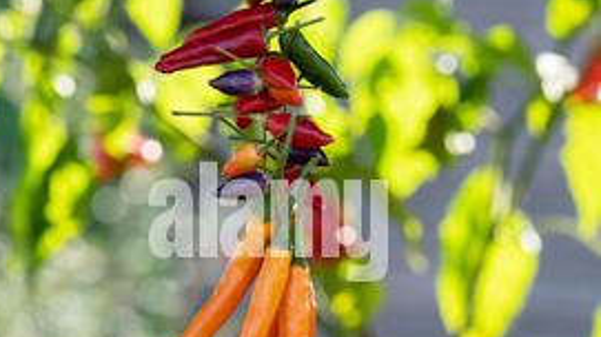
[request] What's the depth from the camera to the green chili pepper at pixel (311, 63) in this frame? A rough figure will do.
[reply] about 3 ft
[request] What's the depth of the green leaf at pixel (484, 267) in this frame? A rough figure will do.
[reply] about 6 ft
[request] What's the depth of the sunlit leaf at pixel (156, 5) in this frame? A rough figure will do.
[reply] about 6 ft
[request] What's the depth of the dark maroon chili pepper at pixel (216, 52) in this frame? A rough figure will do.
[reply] about 4 ft
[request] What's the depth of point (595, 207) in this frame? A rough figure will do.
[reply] about 5 ft
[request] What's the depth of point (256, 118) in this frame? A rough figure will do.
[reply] about 4 ft
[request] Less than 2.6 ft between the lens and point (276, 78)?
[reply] no
